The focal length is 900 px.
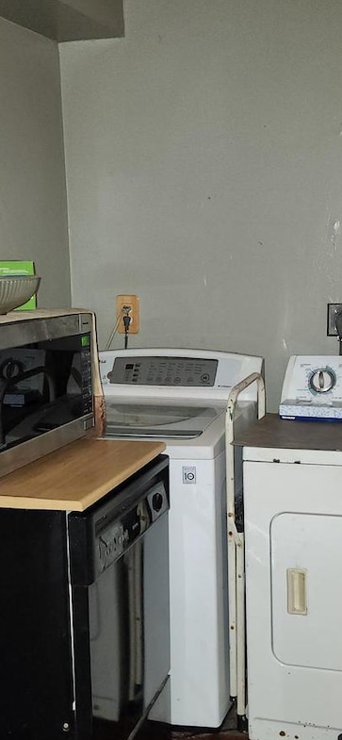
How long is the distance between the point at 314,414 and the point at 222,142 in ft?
3.37

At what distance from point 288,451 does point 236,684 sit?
0.71 meters

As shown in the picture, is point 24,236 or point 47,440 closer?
point 47,440

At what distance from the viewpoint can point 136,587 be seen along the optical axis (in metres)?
2.03

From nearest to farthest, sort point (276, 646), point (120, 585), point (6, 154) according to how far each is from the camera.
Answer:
point (120, 585), point (276, 646), point (6, 154)

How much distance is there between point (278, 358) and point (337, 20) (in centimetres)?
108

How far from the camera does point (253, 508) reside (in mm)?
2278

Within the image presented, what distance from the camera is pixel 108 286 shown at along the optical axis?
3.23 m

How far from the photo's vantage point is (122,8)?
312cm

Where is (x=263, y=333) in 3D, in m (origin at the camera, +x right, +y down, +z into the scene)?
(0.31, -0.12, 3.04)

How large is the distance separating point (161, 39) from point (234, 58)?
0.27m

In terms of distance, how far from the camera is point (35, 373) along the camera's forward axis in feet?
6.47

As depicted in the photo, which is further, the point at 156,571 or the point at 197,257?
the point at 197,257

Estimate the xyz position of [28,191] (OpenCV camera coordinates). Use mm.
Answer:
(-461, -575, 2982)

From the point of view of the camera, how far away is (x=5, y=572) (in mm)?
1768

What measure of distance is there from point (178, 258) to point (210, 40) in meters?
0.71

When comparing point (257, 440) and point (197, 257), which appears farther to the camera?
point (197, 257)

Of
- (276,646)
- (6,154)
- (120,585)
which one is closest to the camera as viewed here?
(120,585)

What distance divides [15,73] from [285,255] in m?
1.03

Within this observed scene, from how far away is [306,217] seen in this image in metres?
2.95

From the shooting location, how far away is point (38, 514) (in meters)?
1.73

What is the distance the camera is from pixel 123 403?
288cm

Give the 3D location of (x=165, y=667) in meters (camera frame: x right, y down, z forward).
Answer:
(-0.02, 0.77, 2.28)
